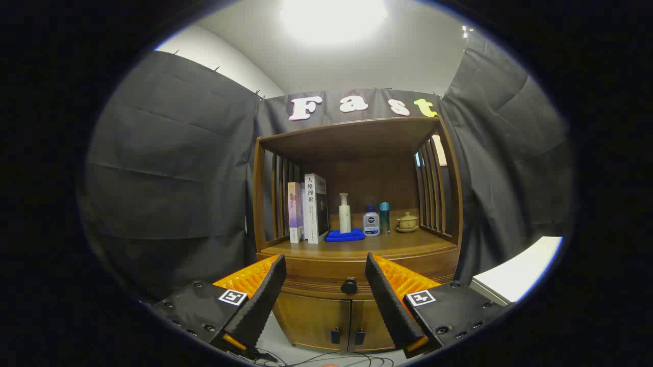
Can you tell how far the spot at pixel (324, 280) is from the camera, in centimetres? approximately 36.7 centimetres
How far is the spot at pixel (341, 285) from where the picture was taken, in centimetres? approximately 35.6 centimetres
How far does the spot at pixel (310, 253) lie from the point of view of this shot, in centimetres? approximately 42.5 centimetres
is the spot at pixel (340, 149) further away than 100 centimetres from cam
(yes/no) no
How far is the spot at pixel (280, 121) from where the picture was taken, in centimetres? approximately 124.8 centimetres
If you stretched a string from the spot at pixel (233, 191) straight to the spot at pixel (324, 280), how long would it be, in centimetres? approximately 81.7 centimetres
